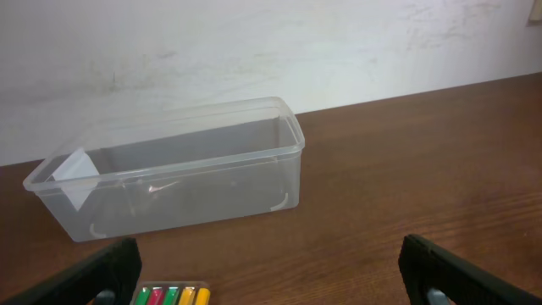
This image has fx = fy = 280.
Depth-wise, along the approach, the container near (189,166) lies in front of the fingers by 19 centimeters.
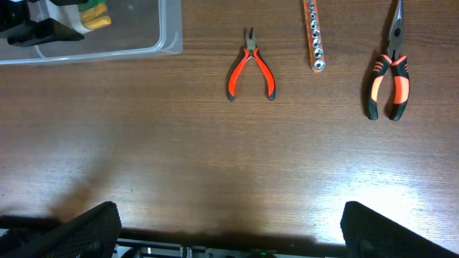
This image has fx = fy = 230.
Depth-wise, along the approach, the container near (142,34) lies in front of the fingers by 34 centimeters.
